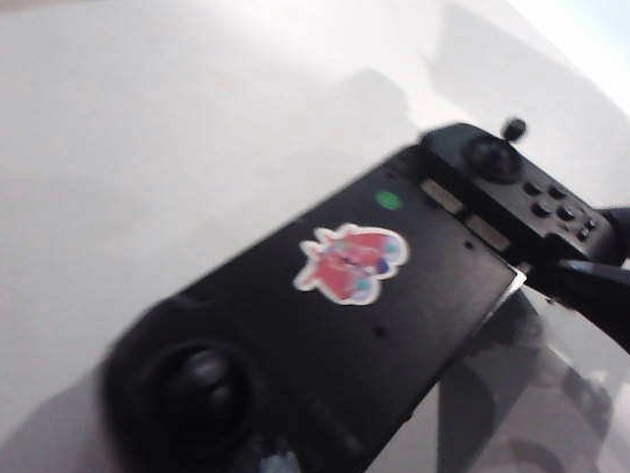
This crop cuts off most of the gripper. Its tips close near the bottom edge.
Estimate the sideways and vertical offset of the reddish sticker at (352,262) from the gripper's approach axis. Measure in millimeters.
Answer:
22 mm to the right / 23 mm down.
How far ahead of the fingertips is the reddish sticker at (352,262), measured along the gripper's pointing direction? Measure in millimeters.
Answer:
Roughly 109 mm.
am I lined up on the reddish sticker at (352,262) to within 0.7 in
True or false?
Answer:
False.
